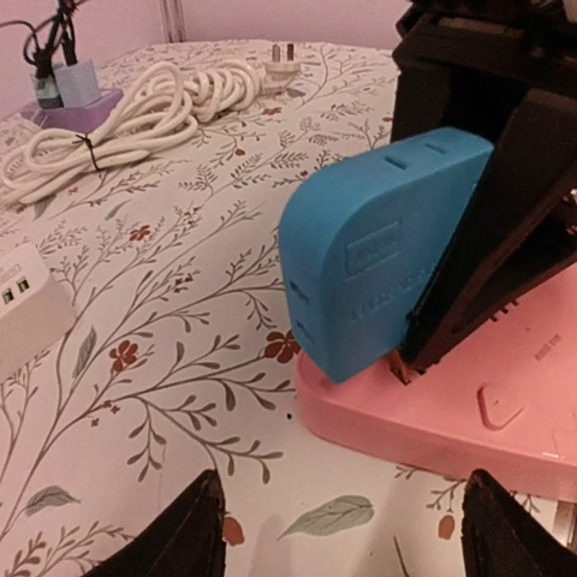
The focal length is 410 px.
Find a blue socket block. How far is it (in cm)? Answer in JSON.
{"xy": [367, 227], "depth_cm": 7.7}
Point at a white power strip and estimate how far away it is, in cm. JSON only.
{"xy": [17, 309], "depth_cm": 14.2}
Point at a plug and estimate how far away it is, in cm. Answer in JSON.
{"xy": [281, 72], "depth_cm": 34.8}
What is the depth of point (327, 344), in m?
0.091
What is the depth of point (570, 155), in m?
0.077
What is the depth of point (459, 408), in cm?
11.6
